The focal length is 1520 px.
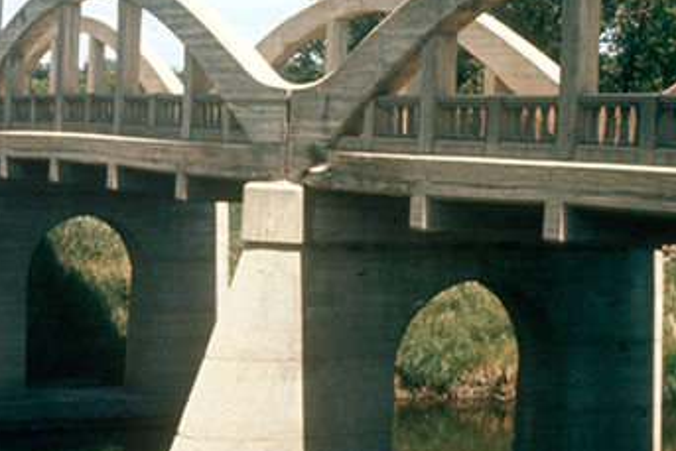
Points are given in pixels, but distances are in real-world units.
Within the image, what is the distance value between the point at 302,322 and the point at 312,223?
1.30 m

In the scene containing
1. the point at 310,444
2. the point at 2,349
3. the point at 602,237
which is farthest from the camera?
the point at 2,349

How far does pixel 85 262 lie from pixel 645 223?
2645cm

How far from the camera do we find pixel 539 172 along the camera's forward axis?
15541mm

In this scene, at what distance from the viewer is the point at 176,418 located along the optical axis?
33056 millimetres

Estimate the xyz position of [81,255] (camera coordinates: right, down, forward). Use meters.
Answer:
(-6.85, 0.79, 40.78)

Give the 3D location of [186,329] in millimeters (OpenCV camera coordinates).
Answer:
(-3282, 2260, 32896)

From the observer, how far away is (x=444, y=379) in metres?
34.9

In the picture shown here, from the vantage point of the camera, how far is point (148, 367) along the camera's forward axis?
3292cm

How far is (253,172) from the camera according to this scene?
21.0m

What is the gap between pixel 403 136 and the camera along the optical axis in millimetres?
18517

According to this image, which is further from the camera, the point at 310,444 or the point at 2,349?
the point at 2,349

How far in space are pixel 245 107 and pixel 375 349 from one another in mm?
3930

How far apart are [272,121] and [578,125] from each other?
6.23 m

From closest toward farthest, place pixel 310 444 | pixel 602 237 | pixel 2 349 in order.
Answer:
pixel 602 237
pixel 310 444
pixel 2 349

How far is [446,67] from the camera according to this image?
58.4ft

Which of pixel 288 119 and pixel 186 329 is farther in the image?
pixel 186 329

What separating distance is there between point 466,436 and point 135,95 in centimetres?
1081

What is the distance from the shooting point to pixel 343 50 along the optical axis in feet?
84.8

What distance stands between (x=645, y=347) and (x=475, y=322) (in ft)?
46.7

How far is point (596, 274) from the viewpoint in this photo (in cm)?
2202

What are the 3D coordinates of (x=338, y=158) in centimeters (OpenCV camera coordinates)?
(0, -85, 1936)
